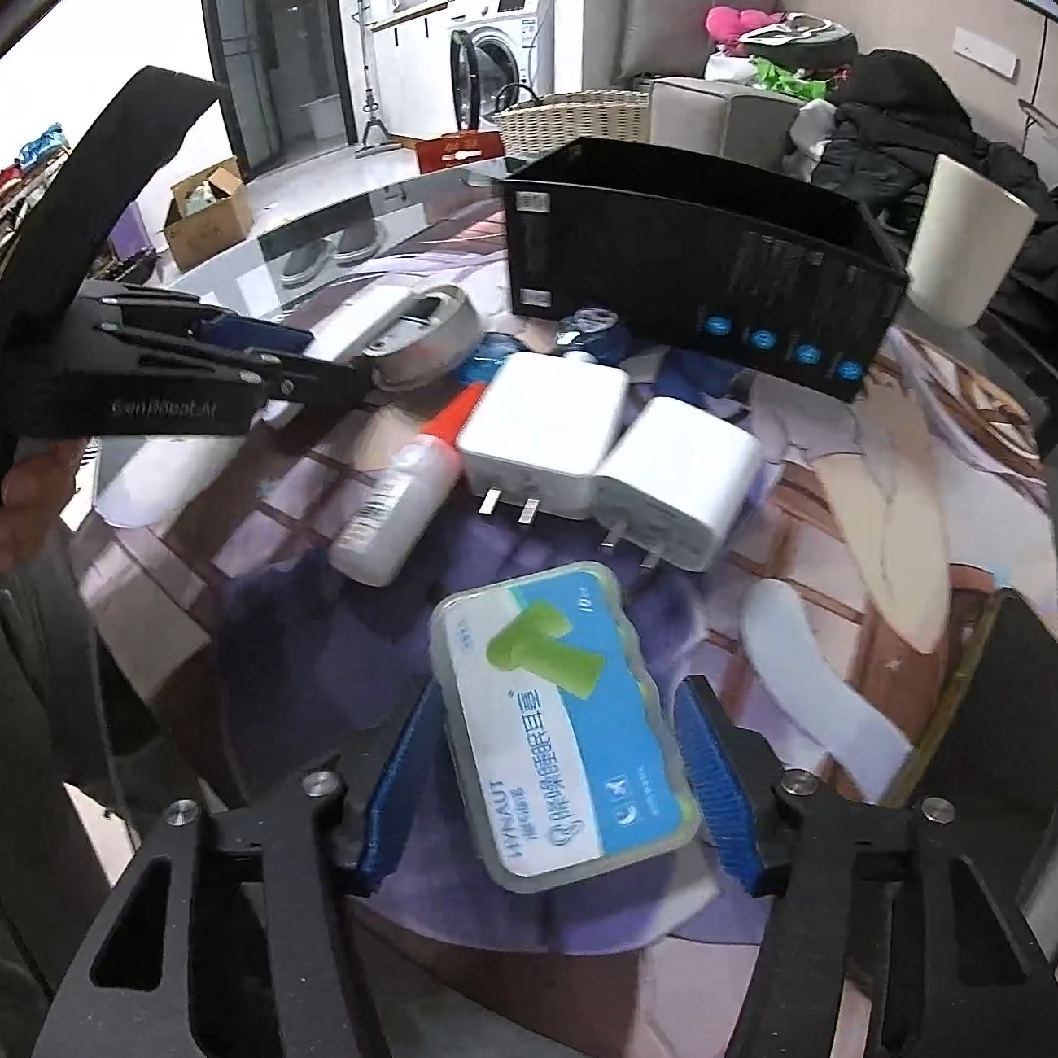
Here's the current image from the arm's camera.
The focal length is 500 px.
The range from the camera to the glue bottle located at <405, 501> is 15 centimetres.
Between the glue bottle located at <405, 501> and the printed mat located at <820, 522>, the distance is 14 centimetres.
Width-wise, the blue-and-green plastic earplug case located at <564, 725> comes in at 5 centimetres.
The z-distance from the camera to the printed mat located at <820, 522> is 17 centimetres.
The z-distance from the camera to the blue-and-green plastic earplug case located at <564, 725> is 11 centimetres.
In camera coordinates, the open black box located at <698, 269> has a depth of 18 centimetres.
